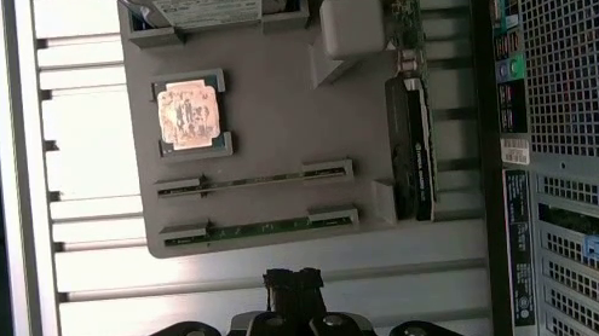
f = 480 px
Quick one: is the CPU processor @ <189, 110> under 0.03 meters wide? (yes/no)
No.

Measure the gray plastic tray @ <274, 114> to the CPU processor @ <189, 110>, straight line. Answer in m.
0.063

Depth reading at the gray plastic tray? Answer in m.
0.362

